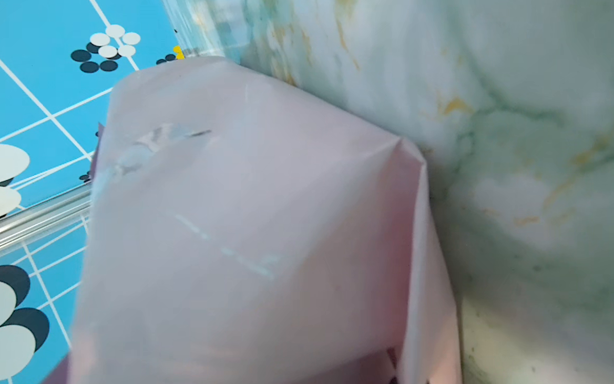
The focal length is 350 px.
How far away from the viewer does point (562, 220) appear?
0.179 feet

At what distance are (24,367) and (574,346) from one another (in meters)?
0.85

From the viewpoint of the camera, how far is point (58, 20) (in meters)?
0.51

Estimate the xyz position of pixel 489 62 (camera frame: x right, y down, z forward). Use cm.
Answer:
(3.1, -2.1, 5.5)

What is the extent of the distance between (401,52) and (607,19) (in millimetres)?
46

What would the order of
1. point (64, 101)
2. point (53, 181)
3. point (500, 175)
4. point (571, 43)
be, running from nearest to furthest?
point (571, 43), point (500, 175), point (64, 101), point (53, 181)

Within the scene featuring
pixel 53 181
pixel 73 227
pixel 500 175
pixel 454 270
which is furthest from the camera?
pixel 73 227

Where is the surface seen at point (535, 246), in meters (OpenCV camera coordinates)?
(0.047, 0.011, 0.064)

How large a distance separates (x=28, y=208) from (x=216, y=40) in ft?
2.13

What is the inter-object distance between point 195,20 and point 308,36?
226 millimetres

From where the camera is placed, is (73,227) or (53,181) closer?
(53,181)

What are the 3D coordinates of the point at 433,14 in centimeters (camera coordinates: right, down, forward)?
(2.4, -3.2, 6.3)

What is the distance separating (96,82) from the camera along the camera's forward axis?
0.61 meters

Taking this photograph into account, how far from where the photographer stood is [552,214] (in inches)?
2.20

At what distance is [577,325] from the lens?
6.2 centimetres

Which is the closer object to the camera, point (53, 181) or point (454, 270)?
point (454, 270)

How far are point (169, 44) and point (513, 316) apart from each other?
61.7cm

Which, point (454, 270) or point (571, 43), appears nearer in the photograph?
point (571, 43)

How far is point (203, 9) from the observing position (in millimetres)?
268

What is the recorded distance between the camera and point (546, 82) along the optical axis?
0.153 ft

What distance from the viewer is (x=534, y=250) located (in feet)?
0.21

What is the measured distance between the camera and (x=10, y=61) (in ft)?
1.76

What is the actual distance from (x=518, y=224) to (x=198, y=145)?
0.10m
